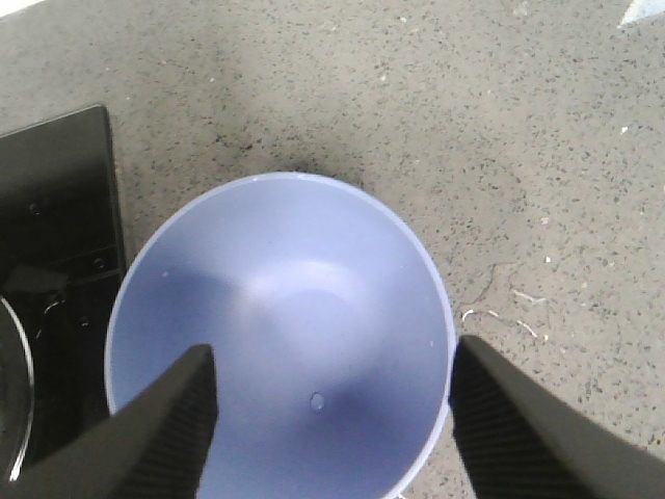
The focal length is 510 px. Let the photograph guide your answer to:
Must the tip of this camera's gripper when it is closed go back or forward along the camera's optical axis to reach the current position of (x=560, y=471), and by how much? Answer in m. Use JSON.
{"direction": "back", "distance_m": 0.051}

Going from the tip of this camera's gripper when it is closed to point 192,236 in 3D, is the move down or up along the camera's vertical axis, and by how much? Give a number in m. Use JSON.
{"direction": "up", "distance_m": 0.033}

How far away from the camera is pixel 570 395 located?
251 millimetres

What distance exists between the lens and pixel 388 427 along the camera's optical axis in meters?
0.23

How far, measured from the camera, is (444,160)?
0.29m

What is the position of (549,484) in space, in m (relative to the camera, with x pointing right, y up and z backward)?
(0.029, -0.033, -0.070)

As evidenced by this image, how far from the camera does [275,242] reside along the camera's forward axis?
0.28m

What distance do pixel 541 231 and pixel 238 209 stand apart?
0.16 meters

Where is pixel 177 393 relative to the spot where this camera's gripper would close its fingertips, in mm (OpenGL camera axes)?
(-29, 5, 28)

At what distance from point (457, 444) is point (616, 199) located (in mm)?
209

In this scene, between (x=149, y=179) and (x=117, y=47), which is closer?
(x=149, y=179)

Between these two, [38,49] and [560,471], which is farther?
[38,49]

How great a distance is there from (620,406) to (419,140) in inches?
6.78

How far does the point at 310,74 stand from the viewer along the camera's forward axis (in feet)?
1.07

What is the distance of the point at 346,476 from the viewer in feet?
0.69

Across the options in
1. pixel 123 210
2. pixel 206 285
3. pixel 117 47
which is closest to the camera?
pixel 206 285

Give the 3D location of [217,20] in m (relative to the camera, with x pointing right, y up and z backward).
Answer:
(-0.082, 0.150, -0.353)

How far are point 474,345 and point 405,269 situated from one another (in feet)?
0.43

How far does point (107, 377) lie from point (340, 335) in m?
0.11

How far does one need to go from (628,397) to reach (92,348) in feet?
0.94

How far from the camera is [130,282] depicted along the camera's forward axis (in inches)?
9.08

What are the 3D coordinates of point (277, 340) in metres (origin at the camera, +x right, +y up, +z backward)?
(-0.032, -0.055, -0.277)

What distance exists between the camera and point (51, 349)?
305 millimetres

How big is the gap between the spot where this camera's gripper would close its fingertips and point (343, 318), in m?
0.16

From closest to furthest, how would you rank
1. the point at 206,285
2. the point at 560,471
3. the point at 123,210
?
the point at 560,471, the point at 206,285, the point at 123,210

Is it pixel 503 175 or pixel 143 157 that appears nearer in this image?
pixel 503 175

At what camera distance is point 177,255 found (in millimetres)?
247
